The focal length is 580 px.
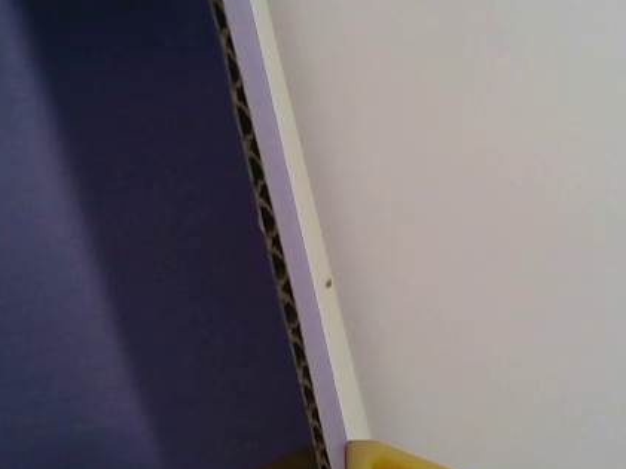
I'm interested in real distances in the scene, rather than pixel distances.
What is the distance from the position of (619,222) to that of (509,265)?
0.086 meters

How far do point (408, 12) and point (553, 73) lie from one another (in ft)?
0.374

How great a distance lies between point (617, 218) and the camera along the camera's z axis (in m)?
0.430

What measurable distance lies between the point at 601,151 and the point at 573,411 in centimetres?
21.9

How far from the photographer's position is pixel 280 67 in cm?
46.0

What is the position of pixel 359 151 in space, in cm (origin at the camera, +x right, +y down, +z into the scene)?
(3.7, -6.7, 46.7)

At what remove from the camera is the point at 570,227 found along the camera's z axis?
1.447 ft

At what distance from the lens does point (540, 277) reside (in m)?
0.457

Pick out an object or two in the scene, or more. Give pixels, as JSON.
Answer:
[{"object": "paper box", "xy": [23, 264]}]

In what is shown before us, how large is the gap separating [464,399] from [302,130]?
10.68 inches

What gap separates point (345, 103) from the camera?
0.459 metres

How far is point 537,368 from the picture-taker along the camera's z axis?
1.572ft

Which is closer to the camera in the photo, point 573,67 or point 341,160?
point 573,67

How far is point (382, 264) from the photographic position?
1.604ft

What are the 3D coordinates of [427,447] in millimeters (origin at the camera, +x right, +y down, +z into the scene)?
(105, 196, 528)

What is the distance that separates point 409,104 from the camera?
17.58 inches
